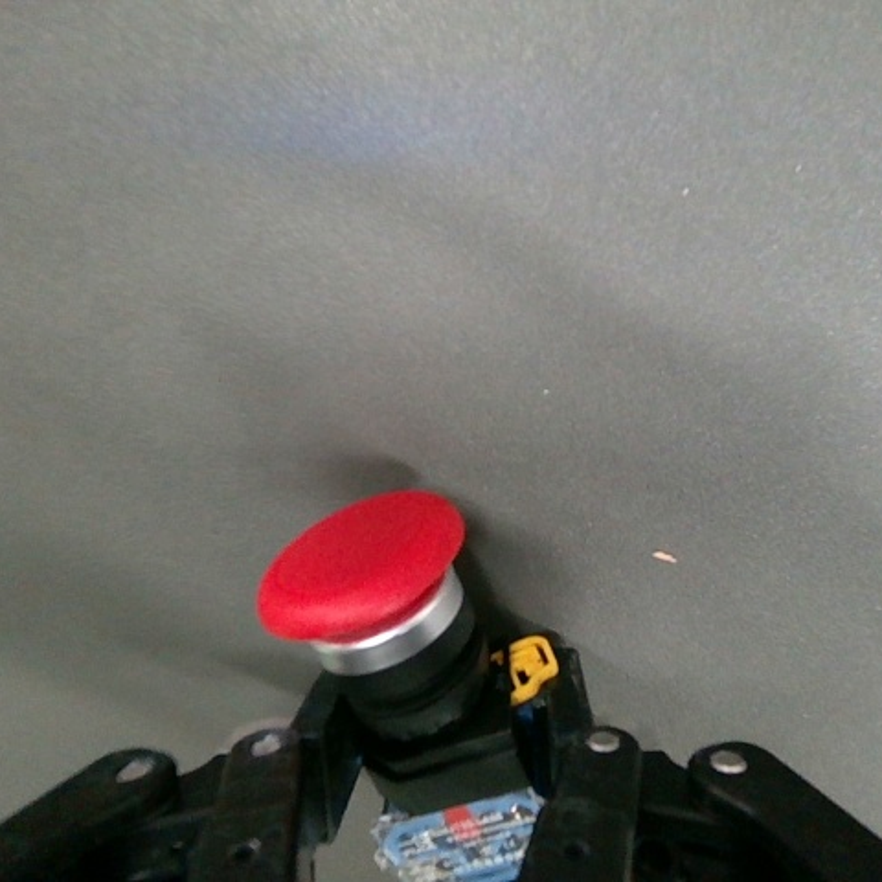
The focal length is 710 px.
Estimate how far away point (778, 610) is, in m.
0.152
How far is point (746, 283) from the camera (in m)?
0.129
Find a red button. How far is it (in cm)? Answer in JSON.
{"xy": [359, 570], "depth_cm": 11.8}
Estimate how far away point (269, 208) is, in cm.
12.7
